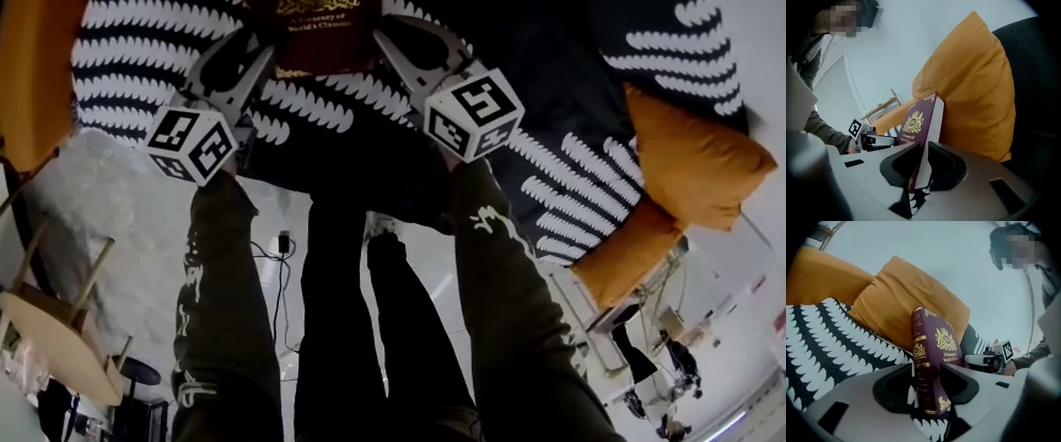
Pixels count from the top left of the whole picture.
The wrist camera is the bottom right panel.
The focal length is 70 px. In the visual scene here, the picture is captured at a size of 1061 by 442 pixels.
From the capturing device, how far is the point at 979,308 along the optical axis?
0.582 metres

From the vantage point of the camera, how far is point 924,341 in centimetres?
11.1

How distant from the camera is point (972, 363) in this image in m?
0.167

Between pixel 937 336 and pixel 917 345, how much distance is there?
0.041 m

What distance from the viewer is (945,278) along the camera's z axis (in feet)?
1.574

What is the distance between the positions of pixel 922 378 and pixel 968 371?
0.213 ft

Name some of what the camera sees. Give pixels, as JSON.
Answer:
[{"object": "book", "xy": [931, 347]}]

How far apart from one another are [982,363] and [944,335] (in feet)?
0.533

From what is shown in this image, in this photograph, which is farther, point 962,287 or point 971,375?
point 962,287

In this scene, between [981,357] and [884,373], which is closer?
[884,373]

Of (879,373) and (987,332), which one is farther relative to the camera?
(987,332)

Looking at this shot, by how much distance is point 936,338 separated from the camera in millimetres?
125

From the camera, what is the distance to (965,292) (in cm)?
52.4

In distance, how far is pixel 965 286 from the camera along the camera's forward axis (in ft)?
1.582

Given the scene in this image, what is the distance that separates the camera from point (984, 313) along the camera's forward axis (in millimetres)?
601

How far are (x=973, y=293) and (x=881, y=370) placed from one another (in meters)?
0.803

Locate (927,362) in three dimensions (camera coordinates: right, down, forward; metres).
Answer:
(0.007, 0.047, 0.096)

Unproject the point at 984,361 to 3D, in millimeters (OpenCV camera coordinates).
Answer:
(178, 87, 144)
